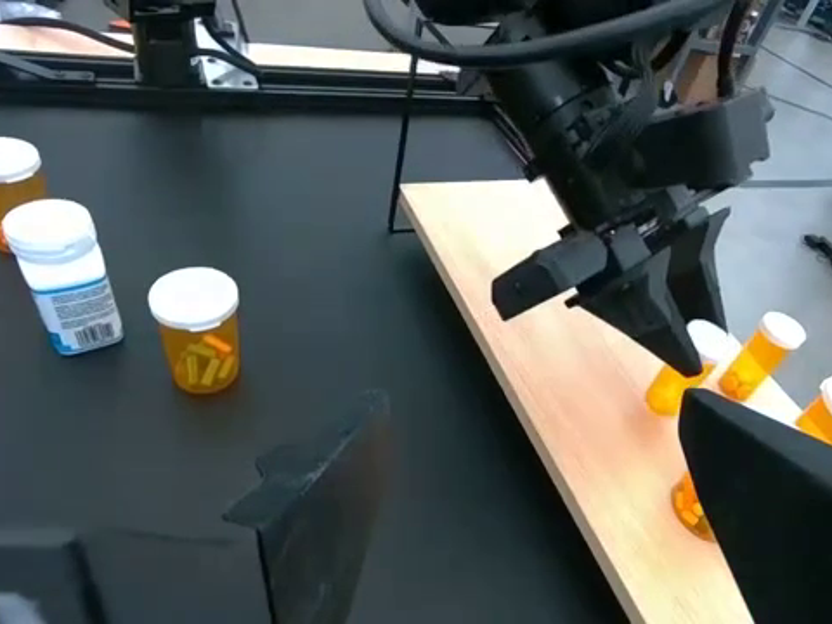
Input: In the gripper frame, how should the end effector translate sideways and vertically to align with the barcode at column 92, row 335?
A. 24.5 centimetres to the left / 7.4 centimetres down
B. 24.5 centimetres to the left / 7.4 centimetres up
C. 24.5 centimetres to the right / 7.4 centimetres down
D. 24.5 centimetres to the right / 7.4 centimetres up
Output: A
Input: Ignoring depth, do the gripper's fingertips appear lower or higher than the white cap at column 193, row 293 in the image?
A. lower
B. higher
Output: A
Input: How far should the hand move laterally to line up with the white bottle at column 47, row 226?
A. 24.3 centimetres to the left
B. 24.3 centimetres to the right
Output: A
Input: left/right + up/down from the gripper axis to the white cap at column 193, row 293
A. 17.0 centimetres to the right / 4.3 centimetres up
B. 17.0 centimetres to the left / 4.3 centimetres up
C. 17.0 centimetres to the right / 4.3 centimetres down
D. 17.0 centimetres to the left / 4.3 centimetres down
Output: D
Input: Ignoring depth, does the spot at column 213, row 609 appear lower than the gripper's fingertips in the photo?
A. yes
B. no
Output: A
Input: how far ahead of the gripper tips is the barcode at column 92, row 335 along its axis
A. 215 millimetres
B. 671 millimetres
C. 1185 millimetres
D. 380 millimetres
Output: A
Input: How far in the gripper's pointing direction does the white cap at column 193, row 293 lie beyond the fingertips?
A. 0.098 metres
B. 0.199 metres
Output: B
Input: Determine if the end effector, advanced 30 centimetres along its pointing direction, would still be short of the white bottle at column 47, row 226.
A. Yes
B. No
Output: B
